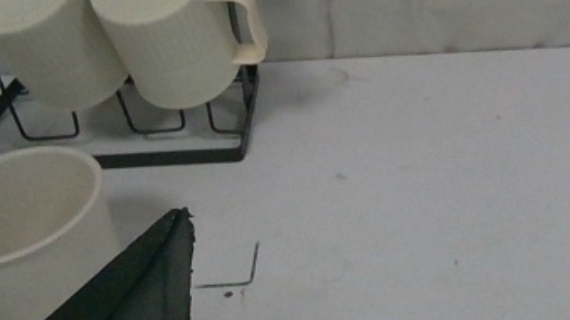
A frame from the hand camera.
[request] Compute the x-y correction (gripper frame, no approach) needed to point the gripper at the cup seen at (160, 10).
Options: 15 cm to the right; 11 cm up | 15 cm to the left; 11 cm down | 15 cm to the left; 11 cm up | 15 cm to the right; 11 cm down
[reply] 15 cm to the left; 11 cm down
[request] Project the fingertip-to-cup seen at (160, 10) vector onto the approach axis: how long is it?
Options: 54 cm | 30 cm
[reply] 30 cm
